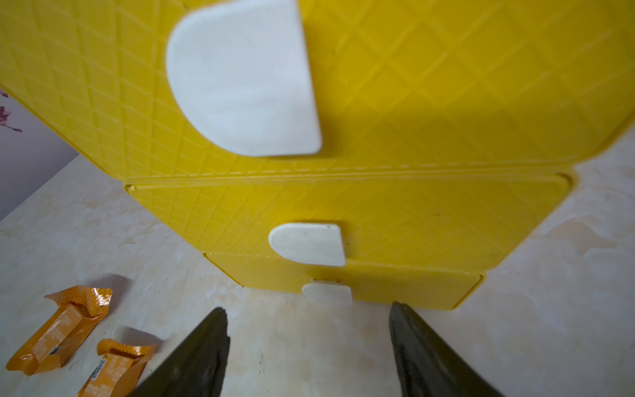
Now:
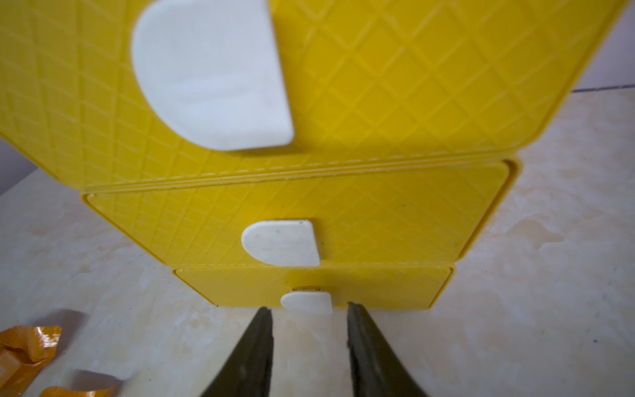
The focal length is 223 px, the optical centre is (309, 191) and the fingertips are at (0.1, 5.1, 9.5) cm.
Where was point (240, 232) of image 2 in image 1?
[267, 230]
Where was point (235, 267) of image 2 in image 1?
[261, 257]
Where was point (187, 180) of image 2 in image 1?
[216, 177]
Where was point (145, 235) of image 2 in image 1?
[179, 224]
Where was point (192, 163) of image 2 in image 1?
[221, 163]
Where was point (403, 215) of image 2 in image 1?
[437, 223]
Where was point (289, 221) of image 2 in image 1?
[317, 224]
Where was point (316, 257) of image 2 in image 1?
[341, 258]
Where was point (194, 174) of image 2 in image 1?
[224, 172]
